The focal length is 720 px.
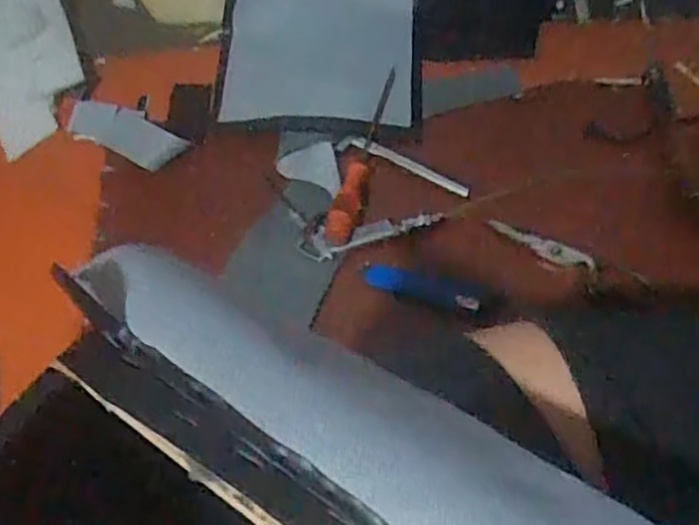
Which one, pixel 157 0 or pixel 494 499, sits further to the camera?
pixel 157 0

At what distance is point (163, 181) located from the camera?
87.0 centimetres

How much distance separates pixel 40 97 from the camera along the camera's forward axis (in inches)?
36.01

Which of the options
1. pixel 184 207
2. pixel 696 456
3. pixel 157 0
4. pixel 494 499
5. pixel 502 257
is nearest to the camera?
pixel 494 499

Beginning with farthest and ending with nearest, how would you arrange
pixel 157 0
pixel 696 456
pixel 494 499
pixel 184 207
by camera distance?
1. pixel 157 0
2. pixel 184 207
3. pixel 696 456
4. pixel 494 499

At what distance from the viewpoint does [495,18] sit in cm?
110.6

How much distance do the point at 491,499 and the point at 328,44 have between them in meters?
0.874

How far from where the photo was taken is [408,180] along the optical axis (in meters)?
0.830

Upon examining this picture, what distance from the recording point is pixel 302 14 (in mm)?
998

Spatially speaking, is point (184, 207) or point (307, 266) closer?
point (307, 266)

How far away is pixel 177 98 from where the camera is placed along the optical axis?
0.873 m

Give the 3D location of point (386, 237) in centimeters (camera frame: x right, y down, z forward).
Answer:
(4.2, -2.9, 80.4)

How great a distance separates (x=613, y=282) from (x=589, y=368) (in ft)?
1.074

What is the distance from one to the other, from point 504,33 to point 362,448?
101.9 cm

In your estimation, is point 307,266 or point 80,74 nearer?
point 307,266

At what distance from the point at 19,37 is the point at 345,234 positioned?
1.616ft

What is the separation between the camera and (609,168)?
0.841 metres

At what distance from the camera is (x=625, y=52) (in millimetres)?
957

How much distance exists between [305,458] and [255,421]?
0.025 metres

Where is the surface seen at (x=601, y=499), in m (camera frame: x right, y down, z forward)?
(0.099, 0.093, 0.282)

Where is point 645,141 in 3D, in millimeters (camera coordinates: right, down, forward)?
(358, -146, 857)

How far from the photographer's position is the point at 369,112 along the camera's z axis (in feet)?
3.794

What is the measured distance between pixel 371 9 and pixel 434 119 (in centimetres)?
21.9
